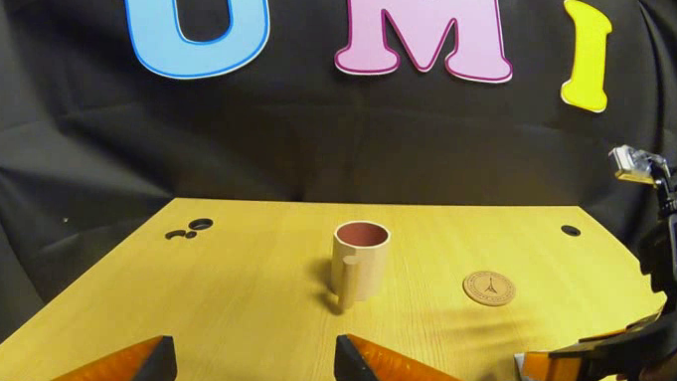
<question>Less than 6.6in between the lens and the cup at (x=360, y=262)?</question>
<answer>No</answer>
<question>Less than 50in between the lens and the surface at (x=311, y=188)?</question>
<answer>Yes</answer>
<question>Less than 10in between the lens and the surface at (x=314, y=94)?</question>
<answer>No</answer>
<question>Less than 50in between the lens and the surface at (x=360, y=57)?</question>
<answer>Yes</answer>
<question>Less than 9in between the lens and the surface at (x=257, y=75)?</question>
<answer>No</answer>
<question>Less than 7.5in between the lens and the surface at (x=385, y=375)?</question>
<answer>Yes</answer>
